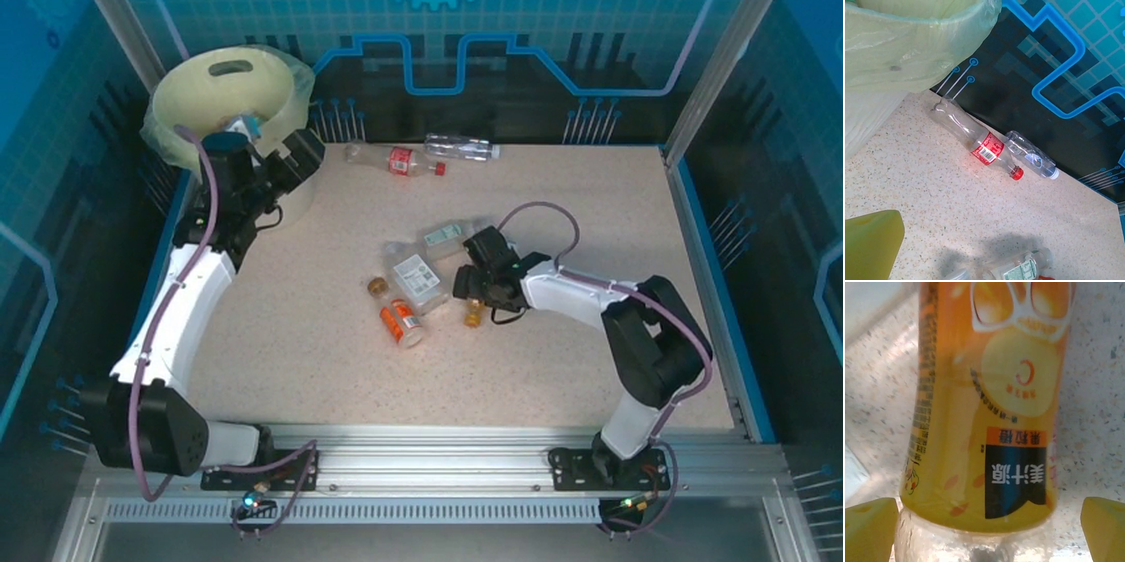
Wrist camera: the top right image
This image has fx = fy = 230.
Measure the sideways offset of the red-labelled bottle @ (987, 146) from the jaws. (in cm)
5.7 cm left
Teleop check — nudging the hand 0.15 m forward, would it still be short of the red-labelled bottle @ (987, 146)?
Yes
